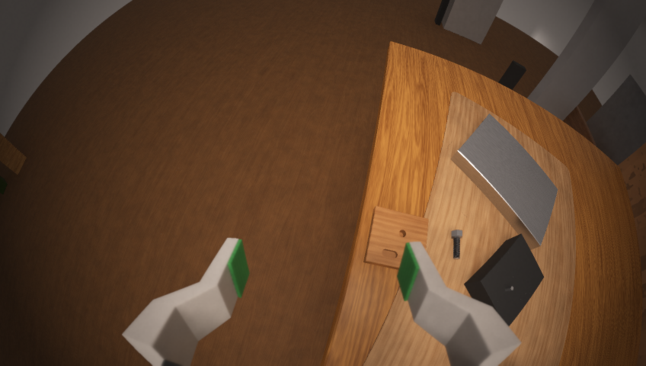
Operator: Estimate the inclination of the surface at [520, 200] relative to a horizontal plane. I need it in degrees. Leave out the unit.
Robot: 0
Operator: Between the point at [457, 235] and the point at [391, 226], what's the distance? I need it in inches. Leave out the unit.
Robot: 3.1
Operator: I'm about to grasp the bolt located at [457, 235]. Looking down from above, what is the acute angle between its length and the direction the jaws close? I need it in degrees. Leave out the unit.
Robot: 81
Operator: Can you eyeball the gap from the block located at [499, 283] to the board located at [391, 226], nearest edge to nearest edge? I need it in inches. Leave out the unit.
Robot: 2.3
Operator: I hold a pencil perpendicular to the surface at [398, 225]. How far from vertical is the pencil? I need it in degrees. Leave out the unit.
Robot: 0
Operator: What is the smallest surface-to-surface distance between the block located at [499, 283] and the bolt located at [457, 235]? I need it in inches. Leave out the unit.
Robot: 1.1
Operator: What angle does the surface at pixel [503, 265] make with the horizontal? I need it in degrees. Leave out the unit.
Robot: 0
